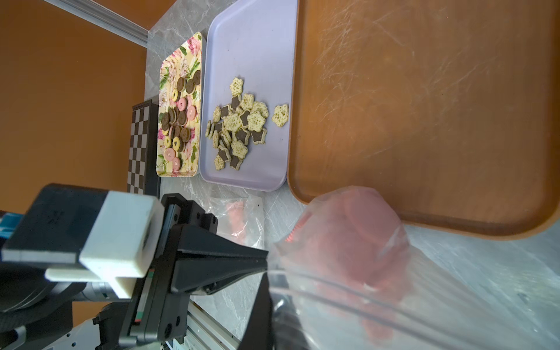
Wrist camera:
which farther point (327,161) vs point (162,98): Point (162,98).
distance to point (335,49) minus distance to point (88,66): -37 cm.
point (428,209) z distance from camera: 18 cm.
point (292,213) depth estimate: 28 cm.
